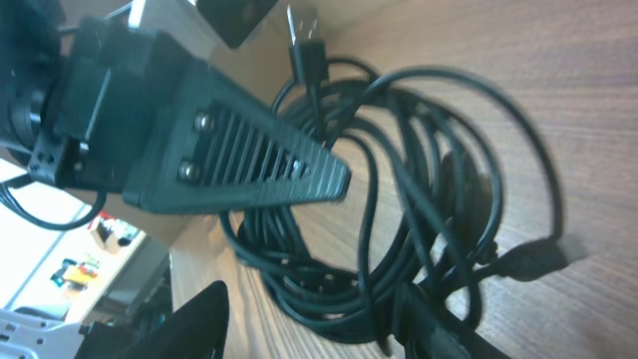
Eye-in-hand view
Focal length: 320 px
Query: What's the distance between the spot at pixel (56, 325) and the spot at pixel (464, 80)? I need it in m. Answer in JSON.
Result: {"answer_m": 0.546}
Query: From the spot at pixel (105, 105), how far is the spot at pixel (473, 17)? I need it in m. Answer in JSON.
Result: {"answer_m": 0.491}
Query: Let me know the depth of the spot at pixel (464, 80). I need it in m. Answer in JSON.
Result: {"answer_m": 0.390}
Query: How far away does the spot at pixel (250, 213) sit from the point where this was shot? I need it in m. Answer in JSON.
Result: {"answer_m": 0.142}
